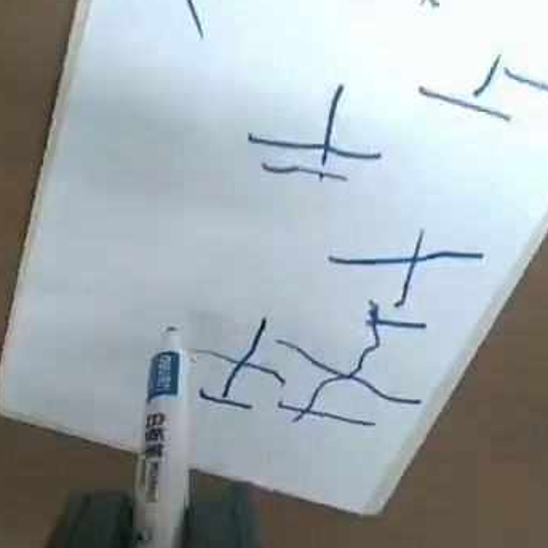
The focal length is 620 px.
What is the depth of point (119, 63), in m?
0.248
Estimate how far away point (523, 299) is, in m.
0.289
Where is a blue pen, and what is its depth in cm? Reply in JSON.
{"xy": [162, 470], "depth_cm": 14.9}
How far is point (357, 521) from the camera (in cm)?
35.2
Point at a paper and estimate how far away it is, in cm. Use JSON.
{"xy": [318, 146], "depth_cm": 26.0}
